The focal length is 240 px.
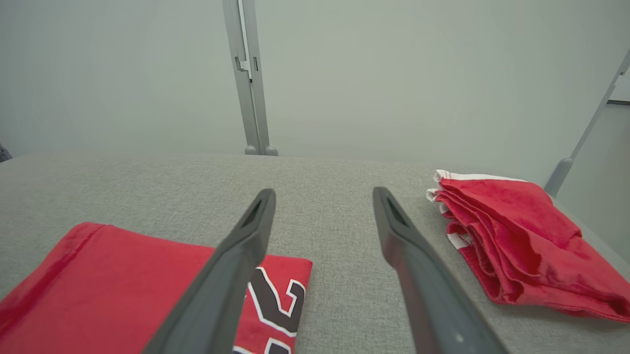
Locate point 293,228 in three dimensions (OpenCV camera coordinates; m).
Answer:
(-0.023, 0.061, 0.278)

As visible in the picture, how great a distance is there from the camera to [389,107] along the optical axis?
2.264 feet

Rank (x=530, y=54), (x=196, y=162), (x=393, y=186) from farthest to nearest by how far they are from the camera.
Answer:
(x=530, y=54) → (x=196, y=162) → (x=393, y=186)

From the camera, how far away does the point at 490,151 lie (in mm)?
727

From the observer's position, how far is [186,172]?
15.38 inches

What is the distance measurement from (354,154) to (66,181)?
2.189 feet

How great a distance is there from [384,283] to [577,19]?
31.56 inches

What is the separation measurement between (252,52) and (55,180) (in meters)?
0.503

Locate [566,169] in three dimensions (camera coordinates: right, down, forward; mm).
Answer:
(794, -16, 725)

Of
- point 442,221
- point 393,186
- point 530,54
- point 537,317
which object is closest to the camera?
point 537,317

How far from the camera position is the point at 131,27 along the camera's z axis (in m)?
0.640

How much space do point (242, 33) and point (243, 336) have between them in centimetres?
68.1

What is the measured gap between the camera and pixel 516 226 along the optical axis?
0.192 meters

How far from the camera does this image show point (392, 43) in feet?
1.992

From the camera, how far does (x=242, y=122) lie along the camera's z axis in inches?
29.73

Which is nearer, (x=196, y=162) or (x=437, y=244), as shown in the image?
(x=437, y=244)

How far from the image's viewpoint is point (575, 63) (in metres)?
0.585

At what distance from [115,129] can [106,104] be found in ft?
0.276

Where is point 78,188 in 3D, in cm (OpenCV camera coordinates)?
(-35.6, 2.1, 35.7)

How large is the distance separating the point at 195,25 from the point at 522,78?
0.873 m

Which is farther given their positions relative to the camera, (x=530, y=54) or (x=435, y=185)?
(x=530, y=54)

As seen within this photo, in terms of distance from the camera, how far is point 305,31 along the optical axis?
612 mm

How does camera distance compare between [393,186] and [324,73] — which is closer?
[393,186]
